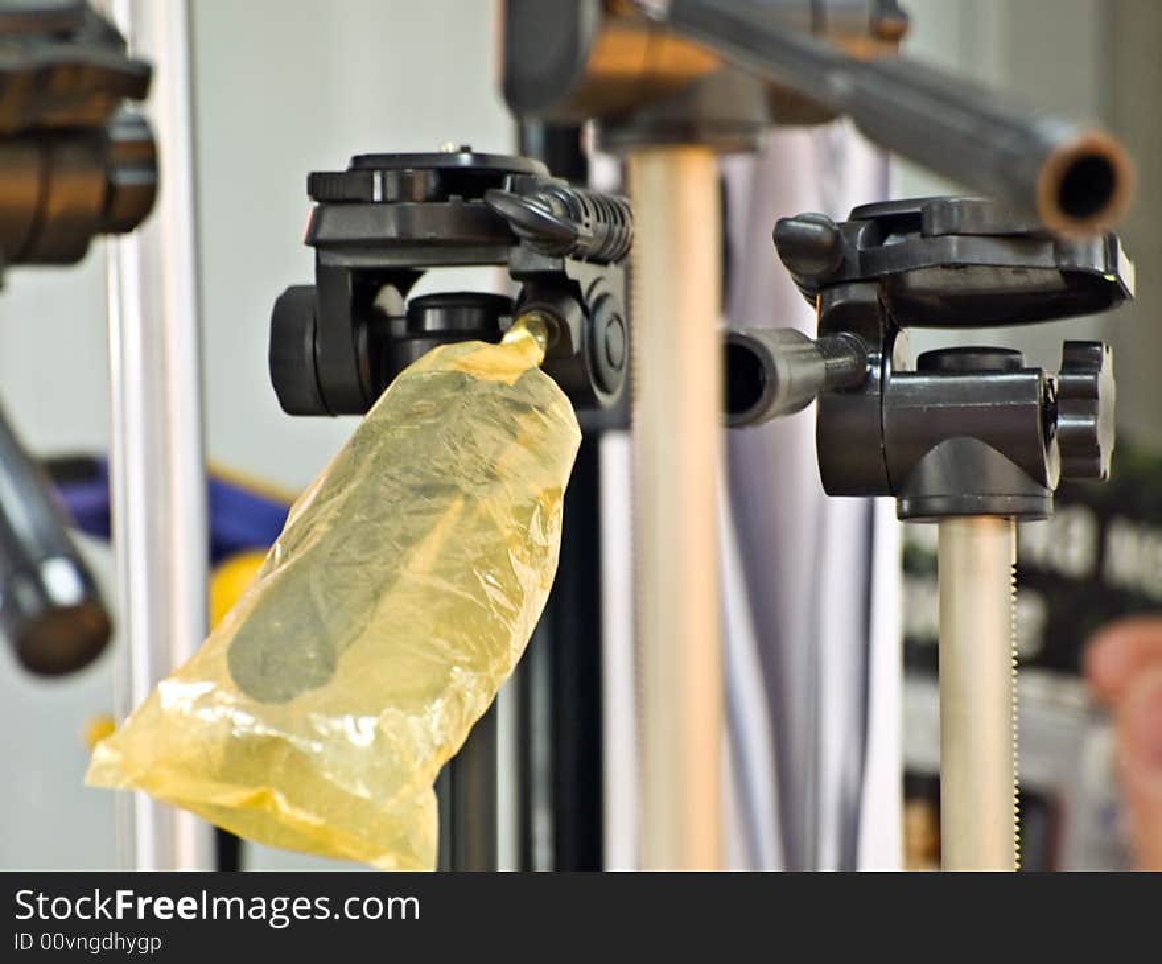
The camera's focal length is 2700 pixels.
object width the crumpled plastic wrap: 2.9 inches
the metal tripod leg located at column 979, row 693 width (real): 1.0 inches
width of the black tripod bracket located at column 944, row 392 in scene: 4.4 inches
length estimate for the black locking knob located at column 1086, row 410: 1.9 inches
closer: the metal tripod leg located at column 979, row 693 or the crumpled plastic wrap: The crumpled plastic wrap
